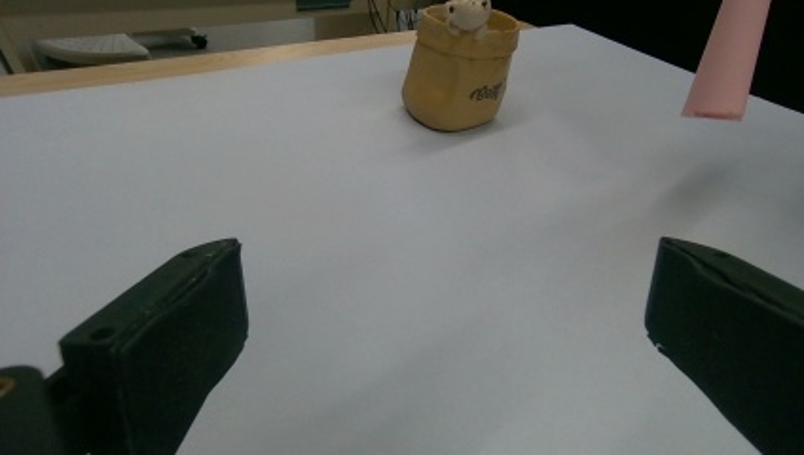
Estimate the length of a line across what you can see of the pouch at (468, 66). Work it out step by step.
Actual size ≈ 7.4 cm
Edges: (412, 53), (506, 75)
Size in pixels = √((506 - 412)² + (75 - 53)²) = 97 px
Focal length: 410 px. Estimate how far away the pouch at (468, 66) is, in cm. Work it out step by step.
Depth = focal length × actual size / size in pixels = 410 × 7.4 / 97 = 31.3 cm
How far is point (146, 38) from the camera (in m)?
1.766
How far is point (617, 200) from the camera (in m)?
0.288
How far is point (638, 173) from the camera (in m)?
0.318
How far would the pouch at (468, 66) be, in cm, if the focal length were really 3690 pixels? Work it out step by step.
Depth = focal length × actual size / size in pixels = 3690 × 7.4 / 97 = 281.5 cm
